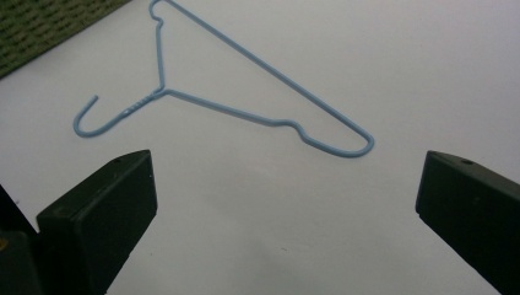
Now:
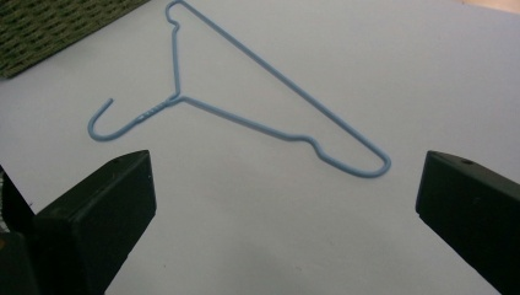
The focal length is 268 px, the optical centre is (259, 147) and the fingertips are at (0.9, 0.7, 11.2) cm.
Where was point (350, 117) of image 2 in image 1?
[332, 100]
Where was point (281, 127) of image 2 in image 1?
[265, 113]
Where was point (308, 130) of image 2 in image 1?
[291, 115]
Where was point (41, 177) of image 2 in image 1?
[27, 175]
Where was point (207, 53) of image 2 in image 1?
[191, 46]
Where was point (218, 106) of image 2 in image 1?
[202, 97]
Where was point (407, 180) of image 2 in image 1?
[392, 158]
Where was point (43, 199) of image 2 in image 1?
[30, 196]
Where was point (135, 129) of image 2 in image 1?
[121, 124]
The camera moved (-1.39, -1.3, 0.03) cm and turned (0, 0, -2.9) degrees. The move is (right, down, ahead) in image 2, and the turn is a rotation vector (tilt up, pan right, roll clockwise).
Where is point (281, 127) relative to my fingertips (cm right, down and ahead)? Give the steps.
In image 1: (265, 113)
Lens distortion: small
With the camera's turn undone = (265, 113) rotated by (0, 0, 2.9) degrees = (267, 113)
Disparity in x = 267 - 281 = -14 px
Pixels from centre = 267 - 259 = 8 px
Depth = (focal length * move right - pixels from centre * move ahead) / disparity = (268 * (-1.39) - 8 * 0.03) / (-14) = (-372.52 - 0.24) / (-14) = -372.76 / (-14) = 26.6 cm
Right of the camera = (x - centre x) * depth / focal length = (281 - 259) * 26.6 / 268 = 2.2 cm
Down from the camera = (y - centre y) * depth / focal length = (127 - 147) * 26.6 / 268 = -2.0 cm
From the fingertips = (right, down, depth) - fingertips = (2.2, -2.0, 26.6) - (0.9, 0.7, 11.2) = (1.3, -2.7, 15.4) cm
Between the fingers? no
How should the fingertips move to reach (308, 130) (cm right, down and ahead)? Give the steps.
In image 1: (291, 115)
Lens distortion: small
With the camera's turn undone = (291, 115) rotated by (0, 0, 2.9) degrees = (293, 117)
Disparity in x = 293 - 308 = -15 px
Pixels from centre = 293 - 259 = 34 px
Depth = (focal length * move right - pixels from centre * move ahead) / disparity = (268 * (-1.39) - 34 * 0.03) / (-15) = (-372.52 - 1.02) / (-15) = -373.54 / (-15) = 24.9 cm
Right of the camera = (x - centre x) * depth / focal length = (308 - 259) * 24.9 / 268 = 4.6 cm
Down from the camera = (y - centre y) * depth / focal length = (130 - 147) * 24.9 / 268 = -1.6 cm
From the fingertips = (right, down, depth) - fingertips = (4.6, -1.6, 24.9) - (0.9, 0.7, 11.2) = (3.7, -2.3, 13.7) cm
Between the fingers? no
